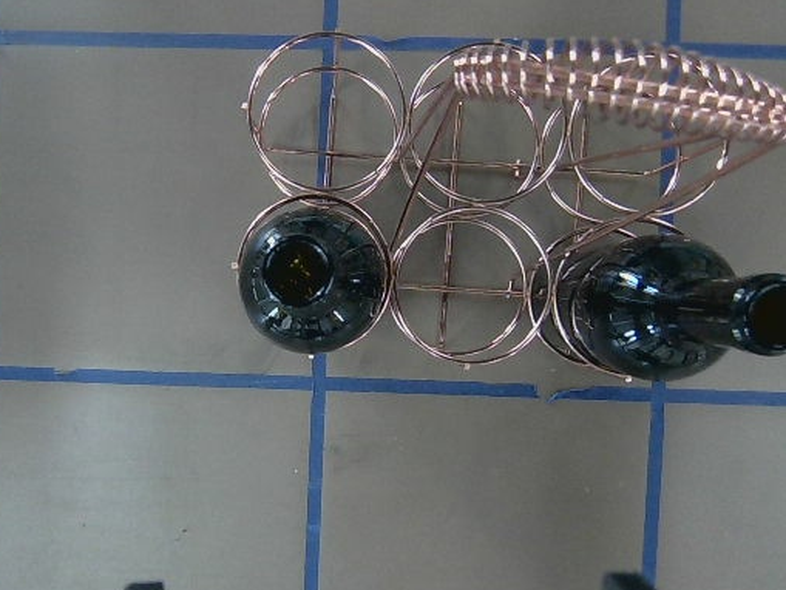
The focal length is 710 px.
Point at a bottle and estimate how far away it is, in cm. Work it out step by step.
Pixel: (653, 306)
Opposite edges: (685, 238), (685, 376)
Apparent size = 376 − 238 = 138 px
Actual size ≈ 6.4 cm
Depth = focal length × actual size ÷ apparent size = 710 × 6.4 ÷ 138 = 32.9 cm
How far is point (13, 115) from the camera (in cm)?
50.7
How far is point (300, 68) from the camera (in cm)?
49.9
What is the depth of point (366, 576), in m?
0.51
